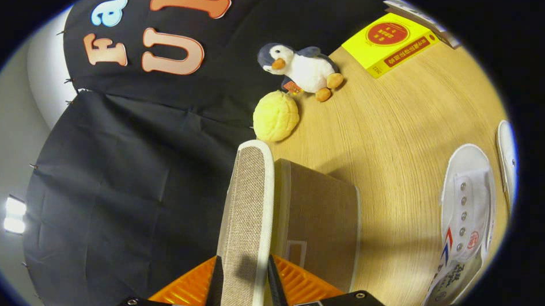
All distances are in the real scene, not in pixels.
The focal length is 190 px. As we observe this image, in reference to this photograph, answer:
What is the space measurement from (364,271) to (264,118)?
0.47 metres

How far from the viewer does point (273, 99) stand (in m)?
0.52

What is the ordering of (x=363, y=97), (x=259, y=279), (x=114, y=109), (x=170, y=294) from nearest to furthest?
(x=170, y=294), (x=259, y=279), (x=363, y=97), (x=114, y=109)

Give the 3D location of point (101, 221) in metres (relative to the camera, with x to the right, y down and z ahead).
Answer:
(-0.832, 0.356, 0.579)

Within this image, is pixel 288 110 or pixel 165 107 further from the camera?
pixel 165 107

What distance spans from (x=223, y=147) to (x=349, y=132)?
0.78 metres

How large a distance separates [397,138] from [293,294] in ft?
1.00

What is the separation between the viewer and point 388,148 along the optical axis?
0.922ft

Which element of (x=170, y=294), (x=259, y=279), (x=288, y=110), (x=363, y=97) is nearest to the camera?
(x=170, y=294)

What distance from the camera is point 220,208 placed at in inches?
35.47

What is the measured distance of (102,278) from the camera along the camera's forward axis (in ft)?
1.42

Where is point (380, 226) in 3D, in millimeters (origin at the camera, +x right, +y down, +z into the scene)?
(172, 118, 236)

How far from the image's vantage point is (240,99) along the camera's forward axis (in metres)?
0.96

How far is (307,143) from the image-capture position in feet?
1.60

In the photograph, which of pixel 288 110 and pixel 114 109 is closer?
pixel 288 110

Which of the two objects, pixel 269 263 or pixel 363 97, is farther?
pixel 363 97

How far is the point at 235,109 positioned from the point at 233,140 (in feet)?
0.65

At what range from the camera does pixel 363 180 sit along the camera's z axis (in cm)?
30.5

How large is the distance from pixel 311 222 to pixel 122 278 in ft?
3.40

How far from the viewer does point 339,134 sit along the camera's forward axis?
39.9cm

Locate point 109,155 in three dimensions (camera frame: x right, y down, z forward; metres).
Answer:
(-0.846, -0.024, 0.726)

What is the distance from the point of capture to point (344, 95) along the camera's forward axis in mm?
420

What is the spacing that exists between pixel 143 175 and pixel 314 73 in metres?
0.90
